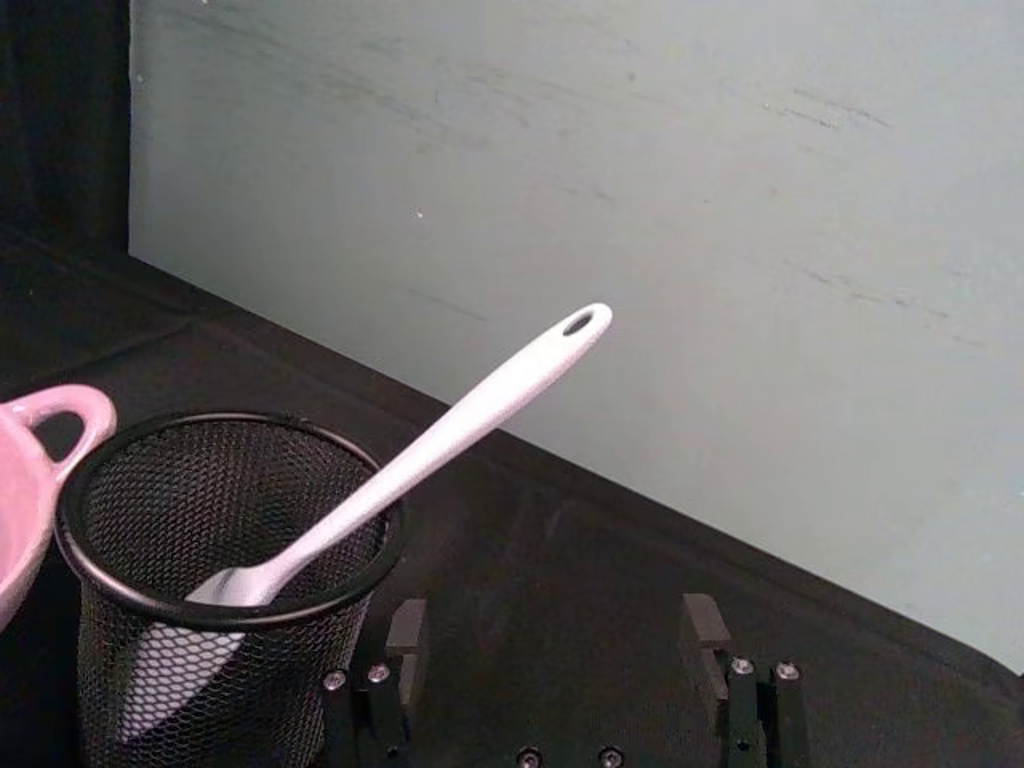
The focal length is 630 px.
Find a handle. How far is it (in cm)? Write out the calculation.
Location: (552, 352)
Opposite edges: (279, 572), (609, 308)
Size in the image = sqrt((609 - 279)^2 + (572 - 308)^2) = 423 px
Real size ≈ 13.4 cm
Distance from the camera = focal length * real size / size in the image = 630 * 13.4 / 423 = 20.0 cm
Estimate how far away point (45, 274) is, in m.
0.433
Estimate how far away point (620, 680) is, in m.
0.301
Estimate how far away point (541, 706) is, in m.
0.278
